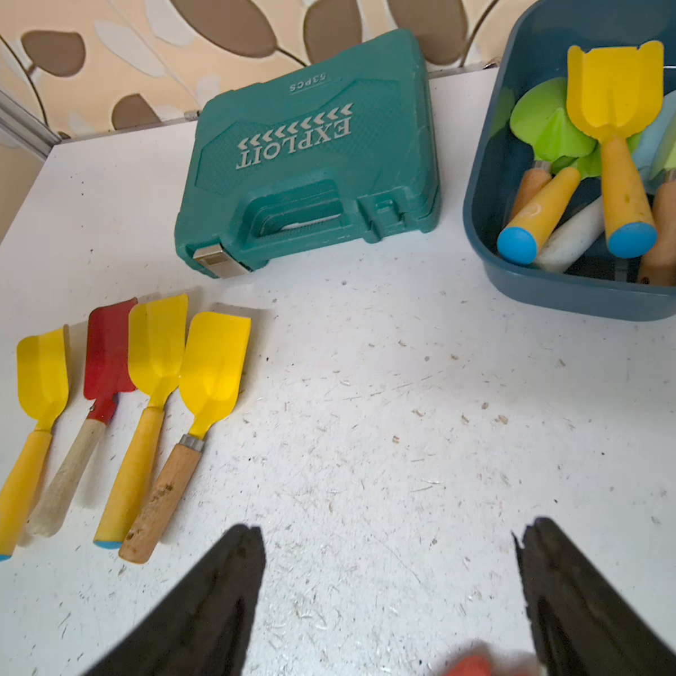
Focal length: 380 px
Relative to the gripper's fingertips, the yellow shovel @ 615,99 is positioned 6.8 inches right, 4.2 inches up and 10.6 inches forward.
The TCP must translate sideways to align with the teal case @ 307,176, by 2.6 inches left.
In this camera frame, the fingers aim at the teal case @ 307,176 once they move up.
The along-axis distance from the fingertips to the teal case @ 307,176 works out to 11.1 inches.
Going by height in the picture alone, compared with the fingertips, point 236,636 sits lower.
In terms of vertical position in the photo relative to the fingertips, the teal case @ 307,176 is further up.
